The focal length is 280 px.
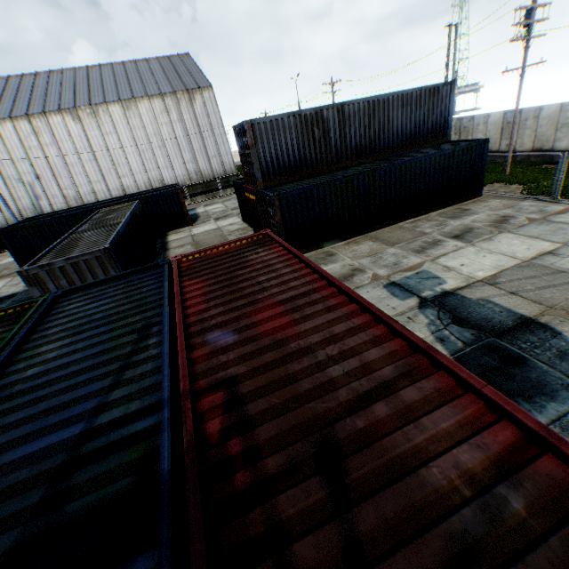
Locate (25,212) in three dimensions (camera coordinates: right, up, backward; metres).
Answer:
(-26.94, 7.53, -29.58)

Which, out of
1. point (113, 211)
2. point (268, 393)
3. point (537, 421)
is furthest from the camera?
point (113, 211)

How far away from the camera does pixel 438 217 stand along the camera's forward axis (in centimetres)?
1454

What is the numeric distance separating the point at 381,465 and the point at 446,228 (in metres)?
13.5

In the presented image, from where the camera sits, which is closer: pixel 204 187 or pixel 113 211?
pixel 113 211

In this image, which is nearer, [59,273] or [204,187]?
[59,273]

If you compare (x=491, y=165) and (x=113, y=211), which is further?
(x=491, y=165)

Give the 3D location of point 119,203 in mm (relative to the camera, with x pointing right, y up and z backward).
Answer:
(-12137, 5987, -20938)

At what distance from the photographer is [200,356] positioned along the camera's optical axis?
11.9 feet

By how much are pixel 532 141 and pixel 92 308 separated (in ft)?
93.3

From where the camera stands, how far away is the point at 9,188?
28844mm

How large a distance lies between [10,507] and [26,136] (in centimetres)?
3907

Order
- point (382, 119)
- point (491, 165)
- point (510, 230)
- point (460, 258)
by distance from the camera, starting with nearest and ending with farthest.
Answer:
point (460, 258) < point (510, 230) < point (382, 119) < point (491, 165)

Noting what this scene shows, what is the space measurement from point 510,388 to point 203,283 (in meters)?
6.39

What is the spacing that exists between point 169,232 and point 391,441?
23.3 metres

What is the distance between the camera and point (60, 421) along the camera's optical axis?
3086 millimetres

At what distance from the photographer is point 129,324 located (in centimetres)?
471

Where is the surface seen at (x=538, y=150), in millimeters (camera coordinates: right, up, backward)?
(18178, 9583, -20375)

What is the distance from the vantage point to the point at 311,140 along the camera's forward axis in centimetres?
1417

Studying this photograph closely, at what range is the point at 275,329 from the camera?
3.86 m

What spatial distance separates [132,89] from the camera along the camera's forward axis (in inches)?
1268

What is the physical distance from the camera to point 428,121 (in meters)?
16.1

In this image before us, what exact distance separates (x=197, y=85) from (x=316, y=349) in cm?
3920
